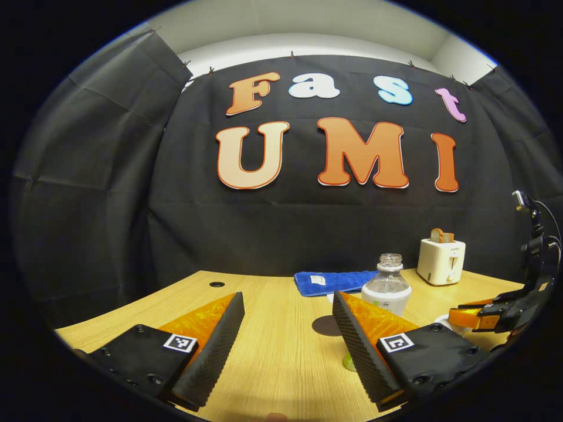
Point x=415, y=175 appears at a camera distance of 558 mm.
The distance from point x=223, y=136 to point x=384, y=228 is 725 mm.
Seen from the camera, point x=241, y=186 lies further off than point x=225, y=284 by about 109 mm.
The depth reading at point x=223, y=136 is 660 mm.
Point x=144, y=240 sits 643 mm from the camera.
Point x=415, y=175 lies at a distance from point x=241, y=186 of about 651 mm.
